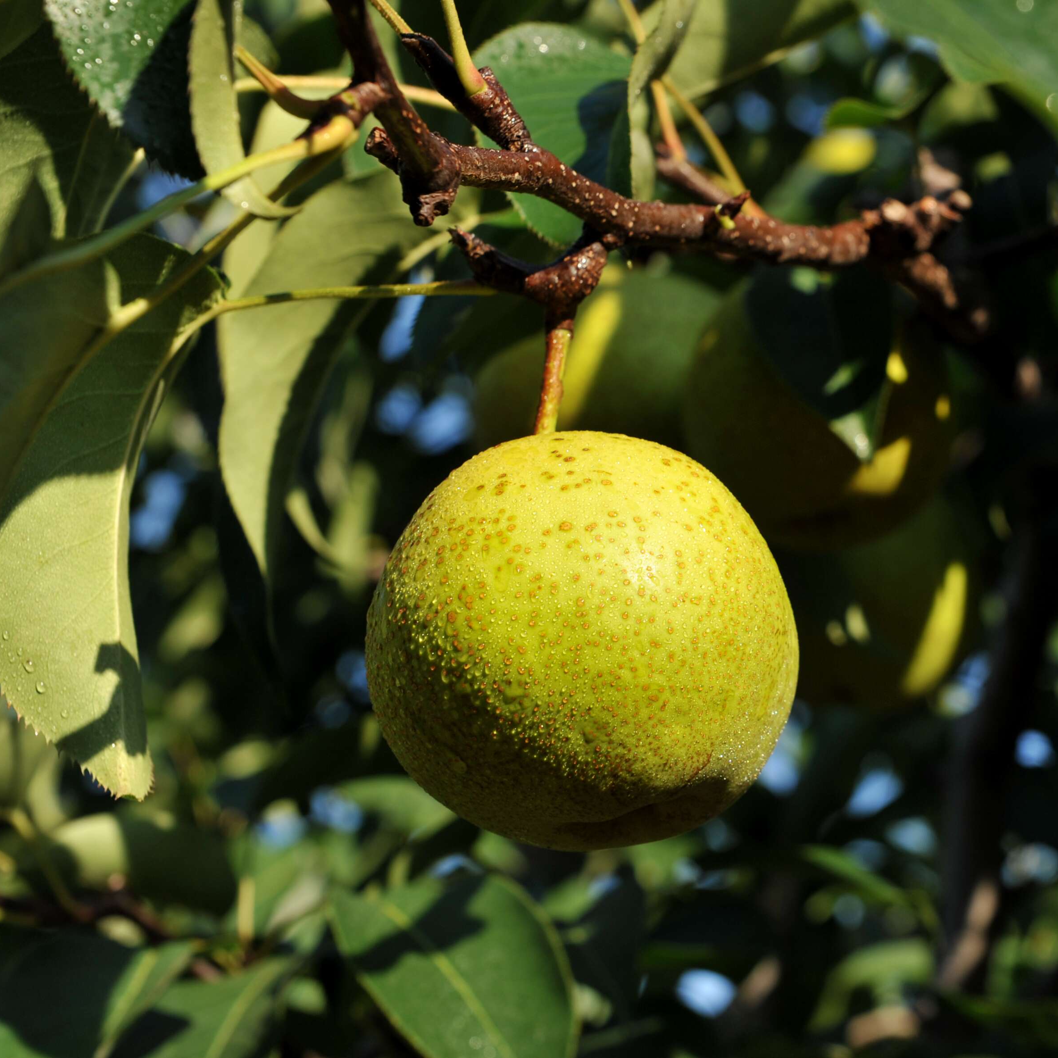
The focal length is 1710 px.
[INFO] farther from lens, the blurred background pear near <807, 443> or the pear stem: the blurred background pear
[INFO] the green leaf near <300, 342> z-depth: 38 cm
[INFO] which nearer pixel <1047, 18> or pixel <701, 622>: pixel <1047, 18>
[INFO] farther of the yellow-green pear near <583, 643> and pixel <855, 570>: pixel <855, 570>
